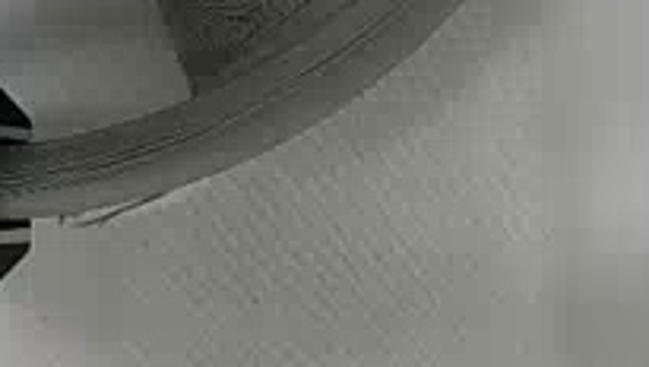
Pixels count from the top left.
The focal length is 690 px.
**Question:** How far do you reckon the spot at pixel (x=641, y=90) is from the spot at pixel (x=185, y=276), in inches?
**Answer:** They're about 5.1 inches apart.

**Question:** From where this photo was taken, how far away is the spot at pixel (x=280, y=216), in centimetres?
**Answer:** Looks like 18.3 centimetres.

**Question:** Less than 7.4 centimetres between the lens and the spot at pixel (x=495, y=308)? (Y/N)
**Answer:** N

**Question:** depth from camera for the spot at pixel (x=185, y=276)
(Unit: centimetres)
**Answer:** 18.3 centimetres, roughly.

